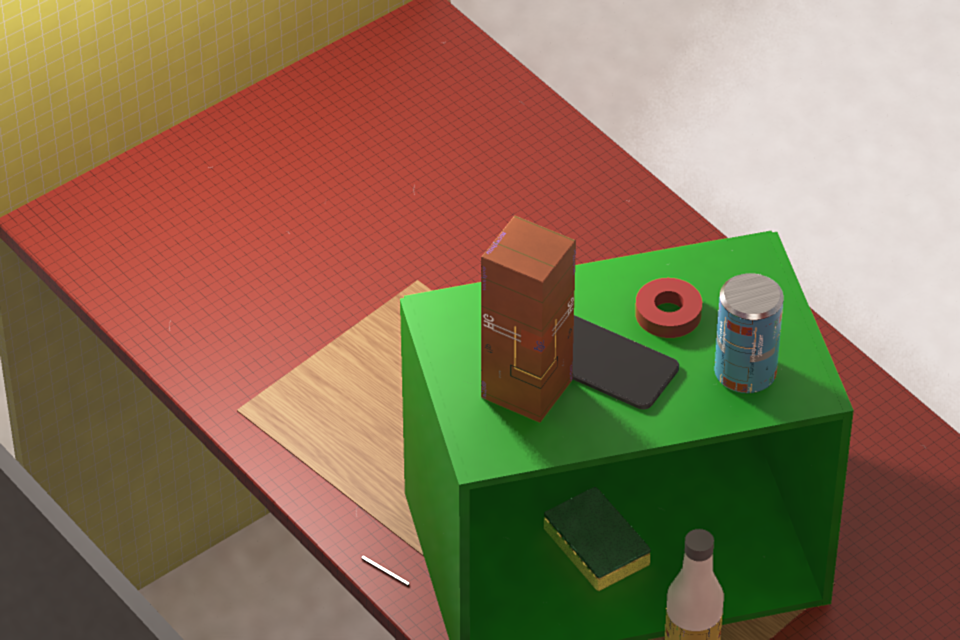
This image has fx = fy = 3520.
Prompt: Can the hand, opened 0.093 m, get around the roll of tape at (668, 320)? Return JSON.
Response: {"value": true}

Prompt: How far does the phone at (619, 365) extend at its longest in m? Return JSON.
Response: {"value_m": 0.1}

Prompt: Could you tell me whether the can at (748, 333) would fit into a gap 0.04 m wide? Return JSON.
Response: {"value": false}

Prompt: The phone at (619, 365) — depth in m? Return JSON.
Response: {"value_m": 3.7}

